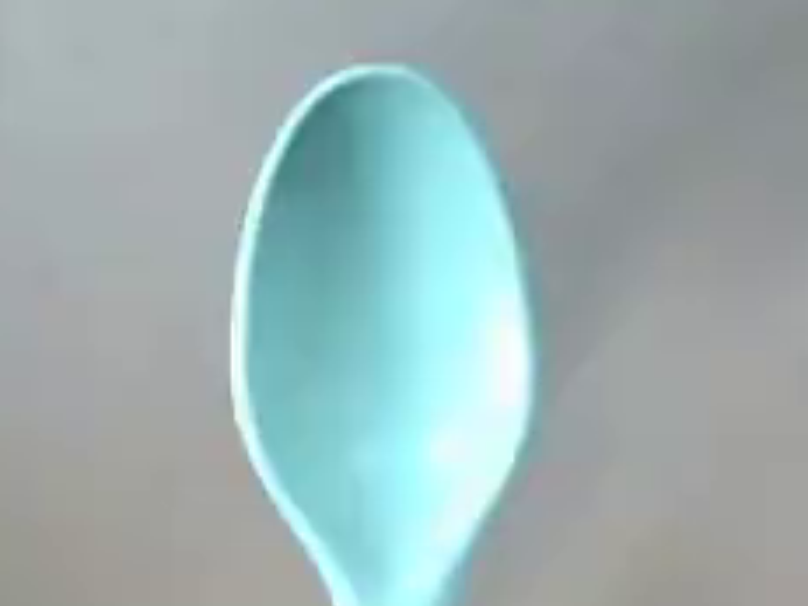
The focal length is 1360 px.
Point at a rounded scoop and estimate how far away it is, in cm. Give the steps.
Position in the image: (383, 331)
Opposite edges: (383, 68), (383, 600)
Size in pixels = 600 - 68 = 532 px
Real size ~ 5.8 cm
Depth = focal length * real size / size in pixels = 1360 * 5.8 / 532 = 14.8 cm
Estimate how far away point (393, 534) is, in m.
0.149
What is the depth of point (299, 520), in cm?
14.9
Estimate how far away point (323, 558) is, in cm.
14.9
